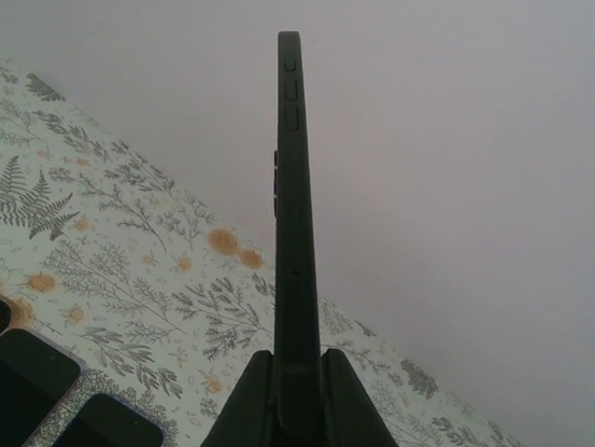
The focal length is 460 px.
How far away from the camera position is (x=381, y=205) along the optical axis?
503 millimetres

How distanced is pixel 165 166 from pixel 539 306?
470 millimetres

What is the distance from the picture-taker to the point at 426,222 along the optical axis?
1.618ft

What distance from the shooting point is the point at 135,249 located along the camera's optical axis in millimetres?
502

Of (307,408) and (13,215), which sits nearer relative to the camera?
(307,408)

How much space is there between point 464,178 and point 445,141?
0.137 feet

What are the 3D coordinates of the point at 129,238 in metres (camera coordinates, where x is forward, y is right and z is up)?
(0.507, -0.185, -0.016)

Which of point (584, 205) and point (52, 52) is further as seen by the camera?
point (52, 52)

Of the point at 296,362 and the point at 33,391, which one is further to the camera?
the point at 33,391

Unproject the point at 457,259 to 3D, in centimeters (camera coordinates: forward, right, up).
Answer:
(50.1, 17.4, -3.8)

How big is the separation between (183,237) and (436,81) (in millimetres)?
325

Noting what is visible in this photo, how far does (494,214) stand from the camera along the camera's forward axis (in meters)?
0.460

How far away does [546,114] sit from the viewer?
39.6 centimetres

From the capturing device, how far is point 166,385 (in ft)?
1.390

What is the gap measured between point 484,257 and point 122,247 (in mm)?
386

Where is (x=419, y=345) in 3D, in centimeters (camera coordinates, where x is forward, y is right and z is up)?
(58.4, 15.3, -15.3)

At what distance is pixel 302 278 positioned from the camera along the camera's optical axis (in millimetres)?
91

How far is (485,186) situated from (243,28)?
0.939 ft

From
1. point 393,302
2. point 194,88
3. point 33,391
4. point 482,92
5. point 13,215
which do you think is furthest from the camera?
point 393,302

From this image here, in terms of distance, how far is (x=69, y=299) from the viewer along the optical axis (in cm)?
43.0

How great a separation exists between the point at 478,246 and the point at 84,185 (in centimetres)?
43.8

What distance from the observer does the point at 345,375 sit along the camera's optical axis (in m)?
0.079

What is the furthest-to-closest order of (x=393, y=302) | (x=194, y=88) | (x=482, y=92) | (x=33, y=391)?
1. (x=393, y=302)
2. (x=194, y=88)
3. (x=482, y=92)
4. (x=33, y=391)
